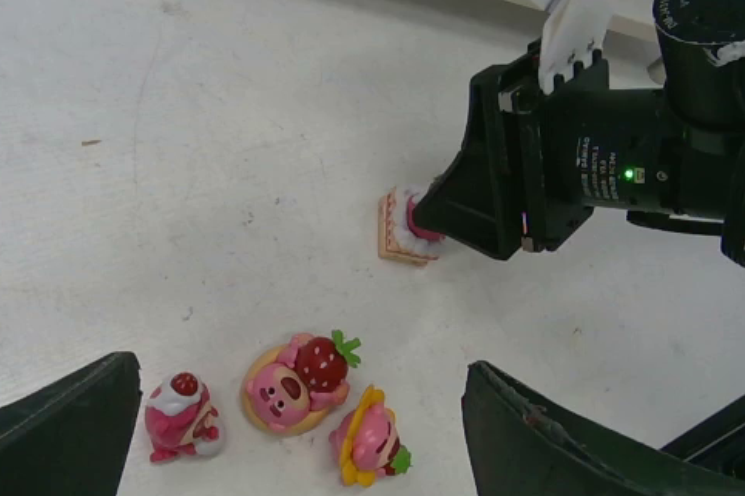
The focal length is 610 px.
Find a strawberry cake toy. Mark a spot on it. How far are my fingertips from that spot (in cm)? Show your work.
Where the fingertips would meet: at (298, 371), depth ≈ 14.9 cm
Strawberry cake toy: at (296, 382), depth ≈ 34.4 cm
Forward = object depth - fingertip depth = 34.4 - 14.9 = 19.5 cm
Right of the fingertips ≈ -0.8 cm
Down from the fingertips ≈ 2.9 cm
Distance = √(forward² + right² + down²) = √(19.5² + (-0.8)² + 2.9²) = 19.7 cm
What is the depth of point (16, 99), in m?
0.383
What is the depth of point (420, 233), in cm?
42.1
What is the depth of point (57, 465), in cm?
10.5
